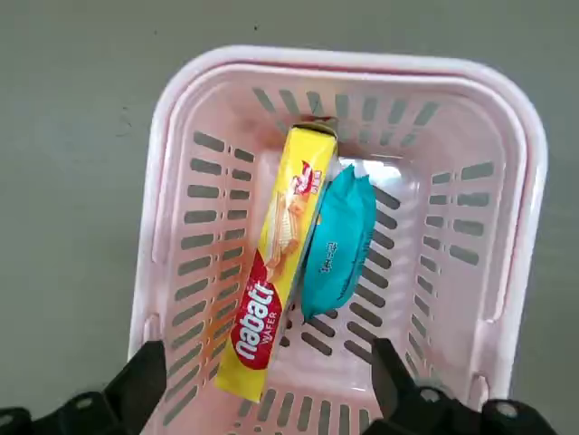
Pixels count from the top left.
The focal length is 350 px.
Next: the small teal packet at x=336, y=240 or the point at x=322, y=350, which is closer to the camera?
The small teal packet at x=336, y=240

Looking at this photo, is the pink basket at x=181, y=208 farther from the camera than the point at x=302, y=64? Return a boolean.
True

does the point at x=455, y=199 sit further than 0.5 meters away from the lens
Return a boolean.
False

